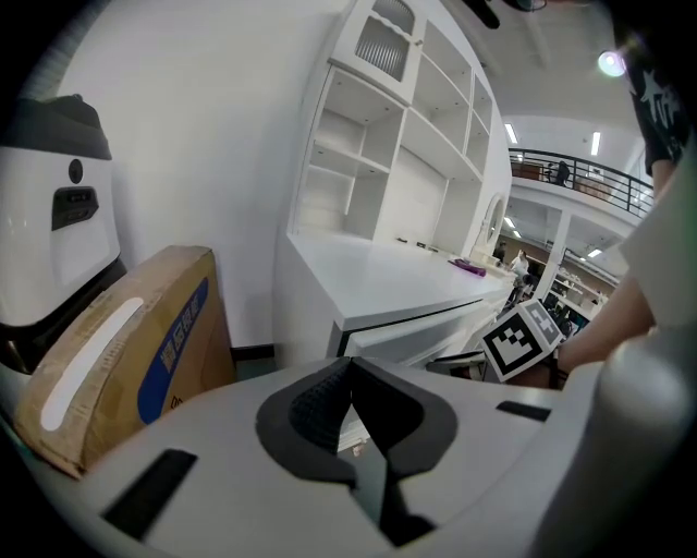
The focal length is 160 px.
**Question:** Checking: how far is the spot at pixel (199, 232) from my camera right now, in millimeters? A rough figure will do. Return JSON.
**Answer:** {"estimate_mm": 458}

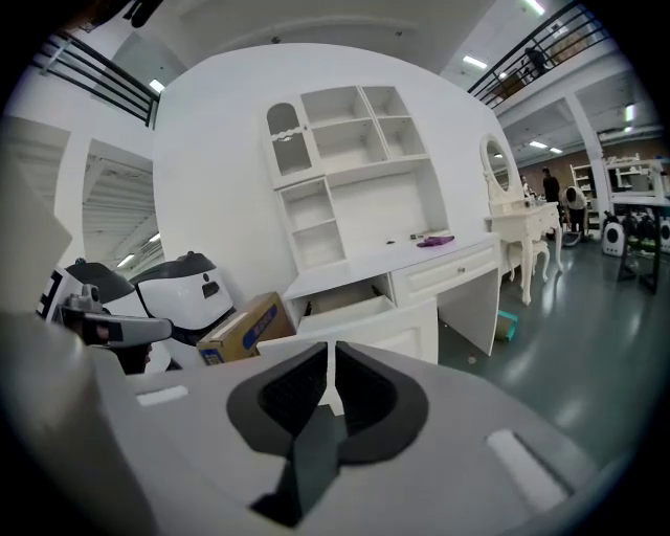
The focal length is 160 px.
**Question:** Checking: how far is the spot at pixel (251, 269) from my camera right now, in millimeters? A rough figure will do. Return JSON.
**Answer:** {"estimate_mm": 1091}

